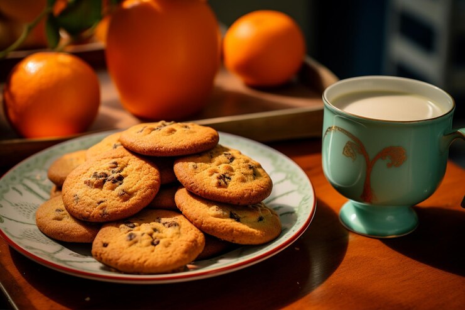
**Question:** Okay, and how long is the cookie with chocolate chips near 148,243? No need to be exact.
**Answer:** 64 millimeters.

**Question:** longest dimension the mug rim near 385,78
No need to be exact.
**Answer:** 84 millimeters.

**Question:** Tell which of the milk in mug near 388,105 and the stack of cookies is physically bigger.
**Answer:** The stack of cookies.

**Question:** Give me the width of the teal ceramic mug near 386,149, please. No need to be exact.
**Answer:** 79 millimeters.

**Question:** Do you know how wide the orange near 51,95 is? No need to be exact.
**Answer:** 75 millimeters.

